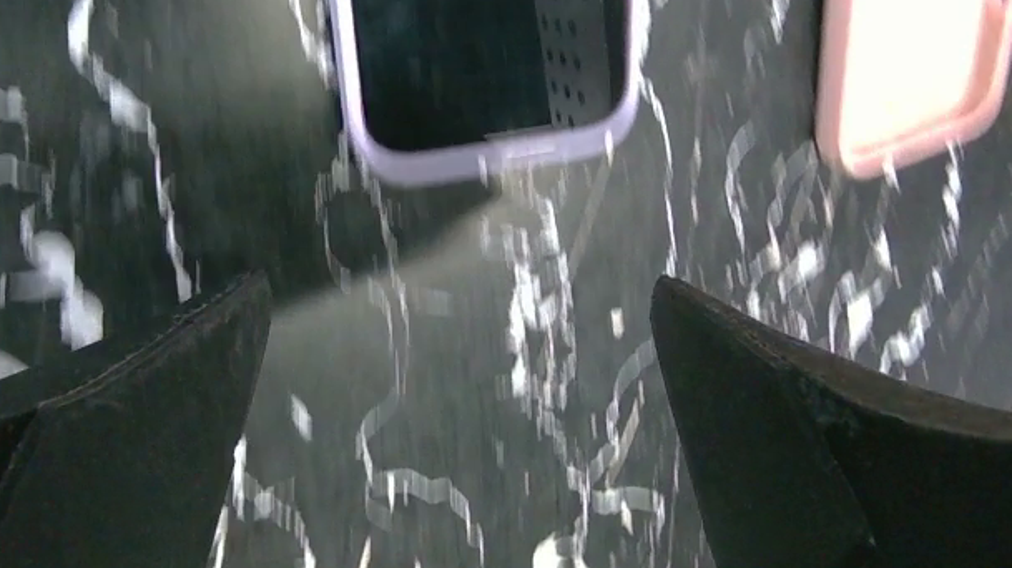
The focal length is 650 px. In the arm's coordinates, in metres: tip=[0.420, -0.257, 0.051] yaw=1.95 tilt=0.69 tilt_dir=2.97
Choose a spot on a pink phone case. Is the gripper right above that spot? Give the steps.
Pink phone case: pixel (914, 50)
Where the gripper would land: (416, 249)
Error right in the image ~ 0.177 m
Error up in the image ~ 0.050 m
Image right, in the arm's axes = (cos(yaw), sin(yaw)) = (cos(1.95), sin(1.95)) = (-0.370, 0.929)
Image up, in the arm's axes = (-sin(yaw), cos(yaw)) = (-0.929, -0.370)
Move = error right * image right + error up * image up = 0.177 * (-0.370, 0.929) + 0.050 * (-0.929, -0.370) = (-0.112, 0.146) m
Target = tip + move = (0.420, -0.257) + (-0.112, 0.146) = (0.308, -0.111) m
Length of the move = sqrt((-0.112)**2 + 0.146**2) = 0.184 m
Lined up (within 0.02 m)? 0.184 >= 0.02, so no
